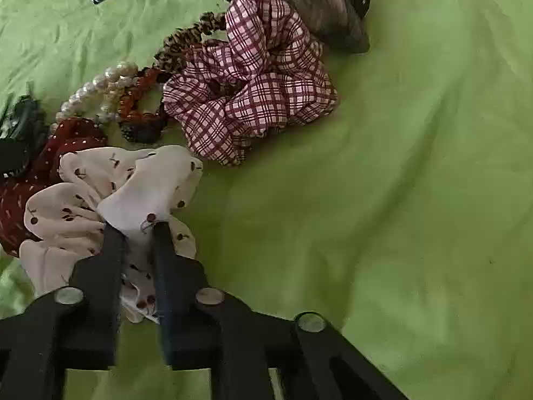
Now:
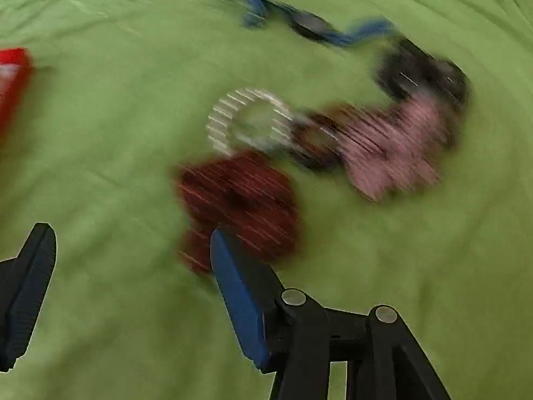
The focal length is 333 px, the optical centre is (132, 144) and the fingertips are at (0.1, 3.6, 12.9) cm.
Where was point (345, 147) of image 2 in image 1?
[167, 100]
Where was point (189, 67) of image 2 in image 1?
[32, 67]
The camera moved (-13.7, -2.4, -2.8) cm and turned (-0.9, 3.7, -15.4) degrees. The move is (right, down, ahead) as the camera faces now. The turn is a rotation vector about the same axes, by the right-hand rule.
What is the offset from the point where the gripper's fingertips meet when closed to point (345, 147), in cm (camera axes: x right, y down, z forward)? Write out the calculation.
Same point in image 1: (167, 100)
Lens distortion: too large to triangulate
Depth: about 19.9 cm
Right of the camera: about 14.9 cm
Down from the camera: about 0.2 cm
Offset = (right, down, depth) - fingertips = (14.9, 0.2, 19.9) - (0.1, 3.6, 12.9) = (14.8, -3.4, 7.0) cm
Would closing now pinch that exact spot? no
